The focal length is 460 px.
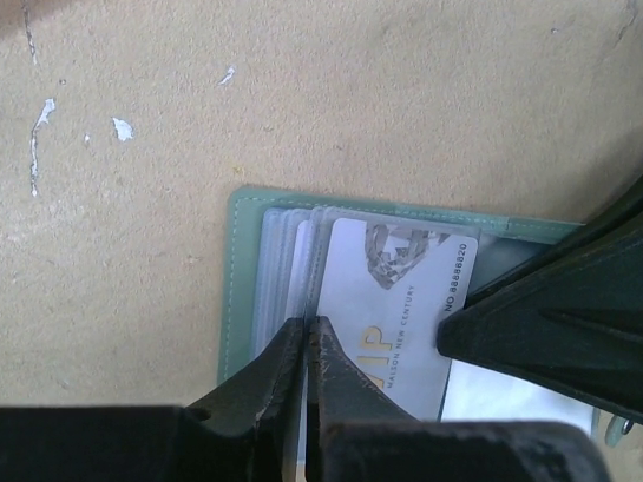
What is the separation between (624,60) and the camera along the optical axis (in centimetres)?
17.1

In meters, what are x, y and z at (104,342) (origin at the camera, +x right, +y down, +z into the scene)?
(-0.074, 0.035, 0.156)

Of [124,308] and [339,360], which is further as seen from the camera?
[124,308]

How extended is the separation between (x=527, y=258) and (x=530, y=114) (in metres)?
0.055

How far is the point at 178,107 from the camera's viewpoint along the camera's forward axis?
0.479 ft

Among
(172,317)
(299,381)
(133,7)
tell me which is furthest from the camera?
(172,317)

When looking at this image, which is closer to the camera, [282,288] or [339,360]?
[339,360]

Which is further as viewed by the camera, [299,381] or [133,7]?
[133,7]

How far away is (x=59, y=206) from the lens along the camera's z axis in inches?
5.73

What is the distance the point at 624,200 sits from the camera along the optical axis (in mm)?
154

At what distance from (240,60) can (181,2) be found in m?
0.023

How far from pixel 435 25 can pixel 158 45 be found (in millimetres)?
91

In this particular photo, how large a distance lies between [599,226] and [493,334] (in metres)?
0.051

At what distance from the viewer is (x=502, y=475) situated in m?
0.030

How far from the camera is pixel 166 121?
0.146 meters

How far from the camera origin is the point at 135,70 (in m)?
0.142

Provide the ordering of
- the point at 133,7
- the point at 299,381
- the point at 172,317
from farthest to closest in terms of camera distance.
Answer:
1. the point at 172,317
2. the point at 133,7
3. the point at 299,381

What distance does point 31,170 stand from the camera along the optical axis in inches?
5.59

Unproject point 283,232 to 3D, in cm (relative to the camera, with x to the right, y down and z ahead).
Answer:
(-1.3, -0.3, 15.4)

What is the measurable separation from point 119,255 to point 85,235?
0.040ft

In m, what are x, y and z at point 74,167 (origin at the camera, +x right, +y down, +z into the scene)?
(-0.077, -0.023, 0.144)

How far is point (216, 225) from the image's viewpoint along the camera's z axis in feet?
0.510

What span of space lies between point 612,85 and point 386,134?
9.2 centimetres
